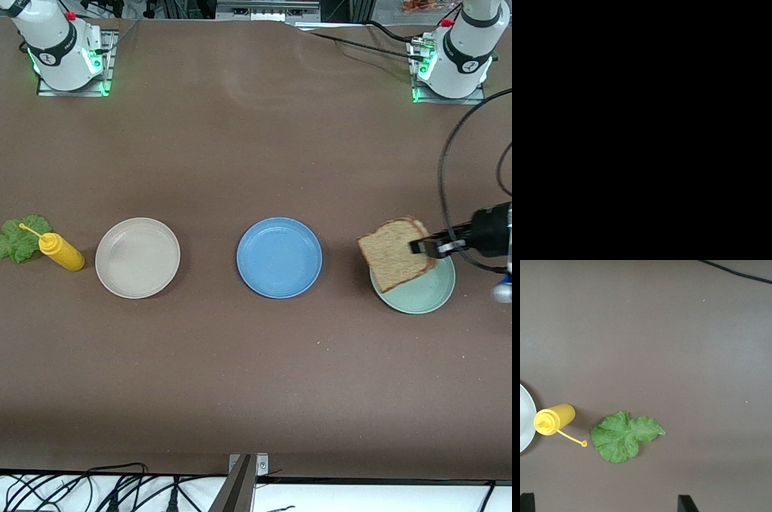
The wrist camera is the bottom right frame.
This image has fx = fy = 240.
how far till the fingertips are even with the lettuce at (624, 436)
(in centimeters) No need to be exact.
about 39 cm

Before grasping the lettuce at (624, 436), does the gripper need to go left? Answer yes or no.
no

